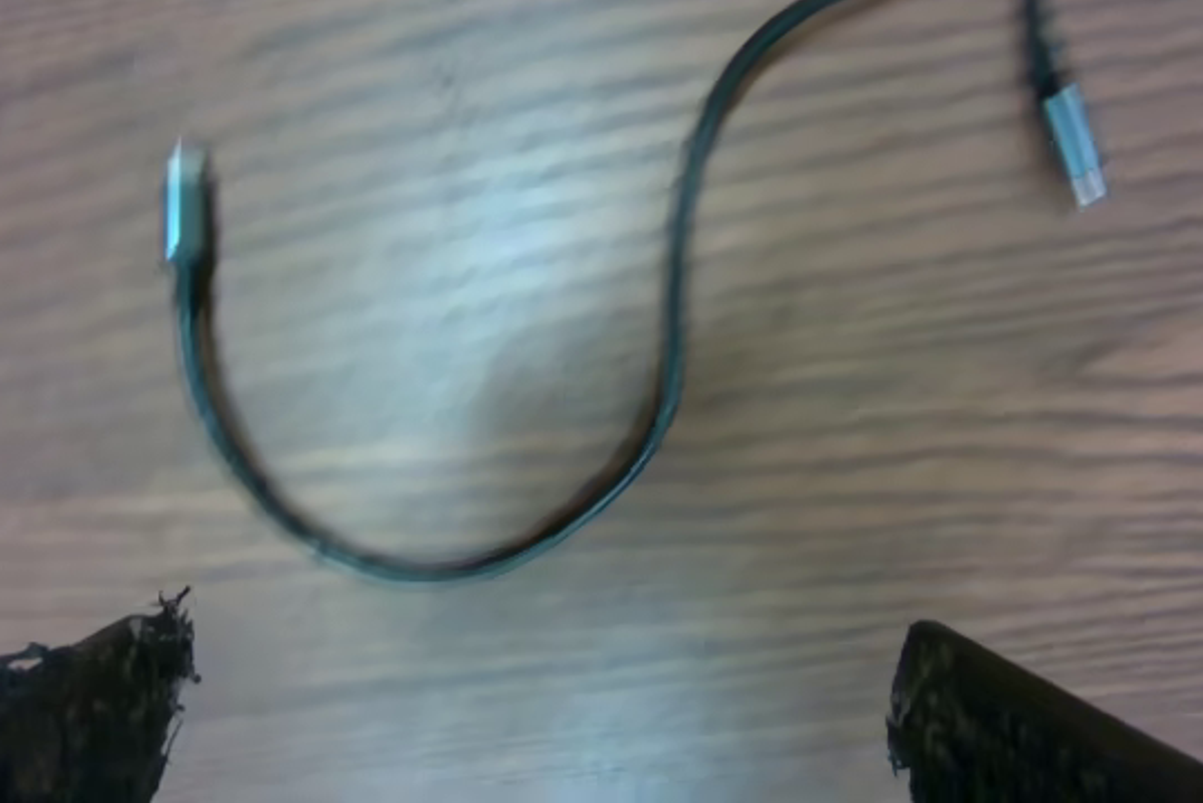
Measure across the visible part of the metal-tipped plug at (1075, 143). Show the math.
Real size ≈ 2.9 cm
Edge pixels: (1059, 93), (1095, 201)
Apparent size = √((1095 − 1059)² + (201 − 93)²) = 114 px
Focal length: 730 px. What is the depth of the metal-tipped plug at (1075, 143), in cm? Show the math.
Distance = focal length × real size ÷ apparent size = 730 × 2.9 ÷ 114 = 18.6 cm
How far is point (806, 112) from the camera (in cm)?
18.6
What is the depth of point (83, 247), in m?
0.207
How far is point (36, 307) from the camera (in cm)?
21.1
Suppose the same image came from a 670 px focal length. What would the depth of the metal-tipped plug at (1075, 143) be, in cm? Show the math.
Distance = focal length × real size ÷ apparent size = 670 × 2.9 ÷ 114 = 17.0 cm
